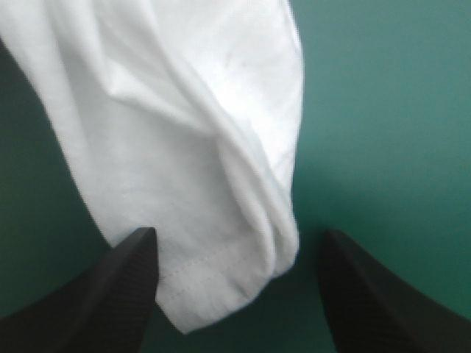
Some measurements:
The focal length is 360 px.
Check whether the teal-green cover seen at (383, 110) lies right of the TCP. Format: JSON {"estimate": true}
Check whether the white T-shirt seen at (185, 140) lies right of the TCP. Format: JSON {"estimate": false}
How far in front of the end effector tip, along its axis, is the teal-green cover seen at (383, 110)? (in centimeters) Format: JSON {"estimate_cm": 1.0}
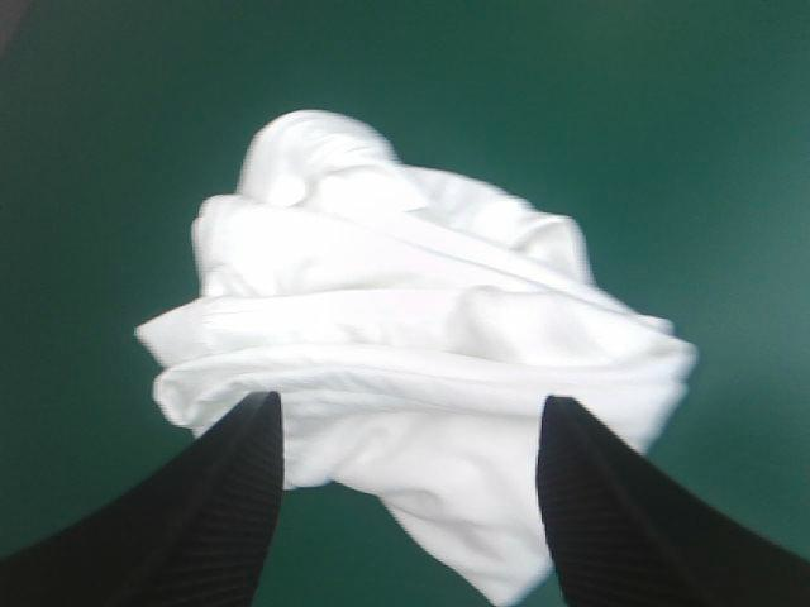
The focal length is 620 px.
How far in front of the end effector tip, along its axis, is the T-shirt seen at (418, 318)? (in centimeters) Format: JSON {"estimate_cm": 14.9}
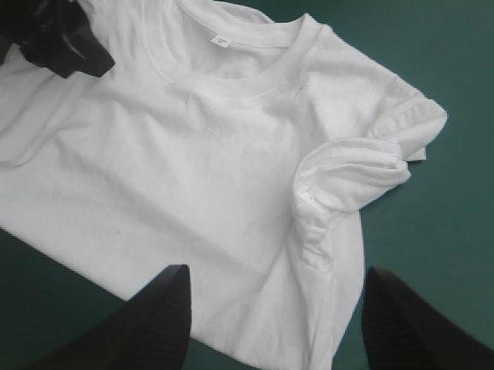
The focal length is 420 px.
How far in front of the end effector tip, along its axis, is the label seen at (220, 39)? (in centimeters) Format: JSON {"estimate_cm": 32.9}
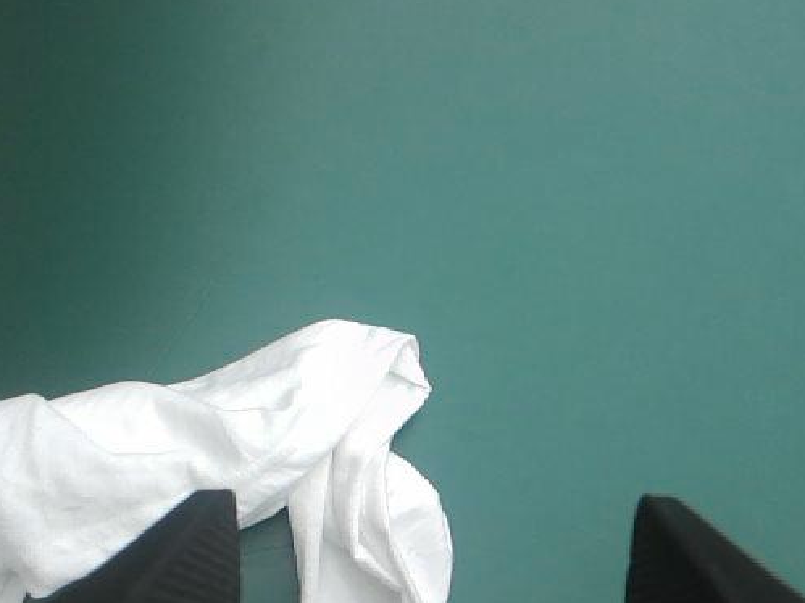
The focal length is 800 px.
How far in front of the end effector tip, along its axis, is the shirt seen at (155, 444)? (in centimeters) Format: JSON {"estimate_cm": 19.7}
